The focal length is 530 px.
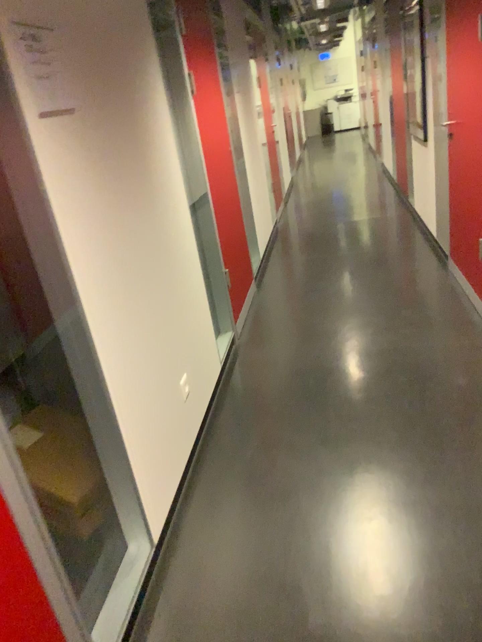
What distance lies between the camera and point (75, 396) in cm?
206

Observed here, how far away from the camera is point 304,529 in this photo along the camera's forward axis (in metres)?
1.90

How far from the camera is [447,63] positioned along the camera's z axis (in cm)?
325

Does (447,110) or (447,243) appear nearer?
(447,110)

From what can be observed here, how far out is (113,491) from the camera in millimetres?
1775

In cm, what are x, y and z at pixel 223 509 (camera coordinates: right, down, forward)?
(-6, 75, 206)

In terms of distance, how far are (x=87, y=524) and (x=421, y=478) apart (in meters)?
1.28

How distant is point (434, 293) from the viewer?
3615 mm

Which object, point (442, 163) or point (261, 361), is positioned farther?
point (442, 163)

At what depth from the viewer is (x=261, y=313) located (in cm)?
379

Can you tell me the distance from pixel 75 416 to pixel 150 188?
1.07 metres

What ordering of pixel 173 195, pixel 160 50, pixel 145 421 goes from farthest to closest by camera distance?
pixel 160 50 → pixel 173 195 → pixel 145 421

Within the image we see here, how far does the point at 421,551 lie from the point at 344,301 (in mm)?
2217

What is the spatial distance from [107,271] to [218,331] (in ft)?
5.20

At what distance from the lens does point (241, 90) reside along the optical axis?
15.3 feet

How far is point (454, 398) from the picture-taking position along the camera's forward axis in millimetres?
2463

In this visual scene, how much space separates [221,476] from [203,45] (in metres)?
2.71

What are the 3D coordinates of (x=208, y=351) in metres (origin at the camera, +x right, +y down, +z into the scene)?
(-0.17, 0.20, 2.87)

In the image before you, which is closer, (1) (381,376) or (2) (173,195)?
(2) (173,195)

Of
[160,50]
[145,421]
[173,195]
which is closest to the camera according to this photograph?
[145,421]

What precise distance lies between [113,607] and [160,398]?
71 centimetres

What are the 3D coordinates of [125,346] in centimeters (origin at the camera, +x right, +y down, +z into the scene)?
(-38, 11, 177)

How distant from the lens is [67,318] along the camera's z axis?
59.1 inches
